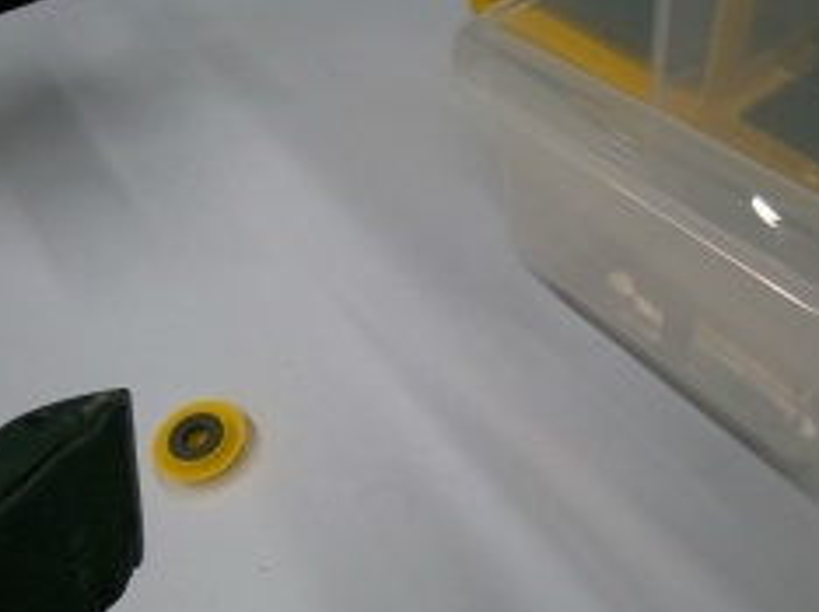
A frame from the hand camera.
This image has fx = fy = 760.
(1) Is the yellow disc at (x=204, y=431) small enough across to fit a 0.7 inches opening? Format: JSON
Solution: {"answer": false}
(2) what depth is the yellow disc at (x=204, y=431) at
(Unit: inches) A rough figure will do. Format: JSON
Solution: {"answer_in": 10}
